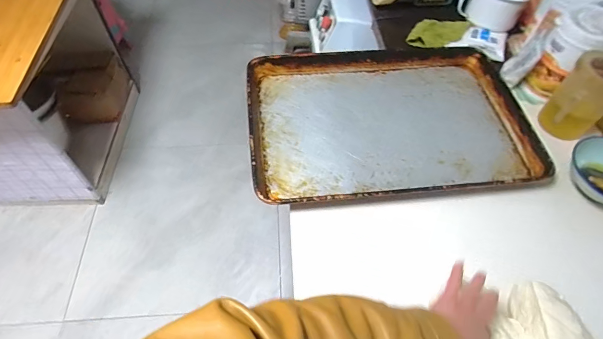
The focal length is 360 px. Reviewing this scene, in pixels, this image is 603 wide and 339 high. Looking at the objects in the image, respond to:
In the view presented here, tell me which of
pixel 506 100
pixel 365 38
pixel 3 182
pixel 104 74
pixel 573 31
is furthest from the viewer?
pixel 104 74

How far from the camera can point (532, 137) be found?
0.778m

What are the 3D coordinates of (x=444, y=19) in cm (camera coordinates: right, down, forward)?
(41.2, -43.1, 103.9)

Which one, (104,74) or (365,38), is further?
(104,74)

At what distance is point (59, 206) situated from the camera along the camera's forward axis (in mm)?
1594

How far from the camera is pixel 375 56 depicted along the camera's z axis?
0.919 m

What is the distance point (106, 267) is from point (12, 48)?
2.837ft

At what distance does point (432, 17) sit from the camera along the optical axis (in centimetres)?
104.3

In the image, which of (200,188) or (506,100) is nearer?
(506,100)

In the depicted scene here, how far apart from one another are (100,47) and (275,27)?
3.714 ft

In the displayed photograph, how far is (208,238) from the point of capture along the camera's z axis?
61.55 inches

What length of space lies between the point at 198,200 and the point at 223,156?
25.5 centimetres

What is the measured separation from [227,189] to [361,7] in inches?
38.95

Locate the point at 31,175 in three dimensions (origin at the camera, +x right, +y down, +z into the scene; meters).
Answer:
(-1.072, 0.024, 1.432)

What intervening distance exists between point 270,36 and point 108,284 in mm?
1725

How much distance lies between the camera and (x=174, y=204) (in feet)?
5.412

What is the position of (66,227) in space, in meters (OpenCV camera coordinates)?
(-1.009, 0.249, 1.550)

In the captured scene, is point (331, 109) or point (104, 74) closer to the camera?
point (331, 109)

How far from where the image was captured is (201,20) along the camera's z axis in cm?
250.8

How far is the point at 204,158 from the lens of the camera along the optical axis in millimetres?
1779

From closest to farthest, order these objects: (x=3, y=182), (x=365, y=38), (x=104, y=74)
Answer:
(x=365, y=38) → (x=3, y=182) → (x=104, y=74)

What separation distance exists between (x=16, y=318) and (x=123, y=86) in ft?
3.641

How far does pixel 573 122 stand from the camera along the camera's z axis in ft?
2.608
